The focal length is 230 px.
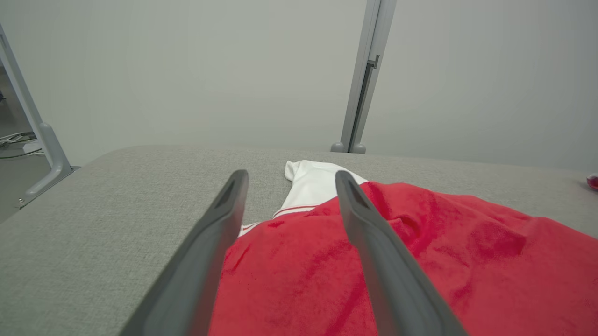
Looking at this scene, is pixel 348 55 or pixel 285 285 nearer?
pixel 285 285

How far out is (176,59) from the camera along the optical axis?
0.632 metres

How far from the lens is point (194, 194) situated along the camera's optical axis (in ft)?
0.966

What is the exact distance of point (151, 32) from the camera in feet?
1.963

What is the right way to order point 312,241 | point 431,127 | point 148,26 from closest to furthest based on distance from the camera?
point 312,241 → point 148,26 → point 431,127

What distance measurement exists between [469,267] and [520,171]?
35.2 cm

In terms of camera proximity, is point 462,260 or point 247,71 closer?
point 462,260

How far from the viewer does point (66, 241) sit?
0.734 ft

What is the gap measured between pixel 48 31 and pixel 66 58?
0.079 metres

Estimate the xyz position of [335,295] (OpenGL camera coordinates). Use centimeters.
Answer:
(2.8, -9.9, -16.7)

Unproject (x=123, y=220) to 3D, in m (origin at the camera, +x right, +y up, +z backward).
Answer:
(-0.193, -0.066, -0.251)

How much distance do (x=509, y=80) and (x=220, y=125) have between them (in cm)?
85.6

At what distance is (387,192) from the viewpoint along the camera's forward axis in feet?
0.794

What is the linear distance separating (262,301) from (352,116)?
0.618 metres

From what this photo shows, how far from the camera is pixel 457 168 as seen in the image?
40.2 centimetres

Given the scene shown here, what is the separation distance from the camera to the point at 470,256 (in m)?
0.200

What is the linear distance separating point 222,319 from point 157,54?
2.319 ft

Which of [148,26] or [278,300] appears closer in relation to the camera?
[278,300]

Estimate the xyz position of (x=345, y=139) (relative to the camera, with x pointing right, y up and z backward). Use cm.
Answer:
(15.7, 7.1, -74.3)

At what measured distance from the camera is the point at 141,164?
36.6 cm

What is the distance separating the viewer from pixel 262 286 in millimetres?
171

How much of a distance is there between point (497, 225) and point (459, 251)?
0.049 meters

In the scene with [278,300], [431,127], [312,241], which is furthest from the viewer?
[431,127]
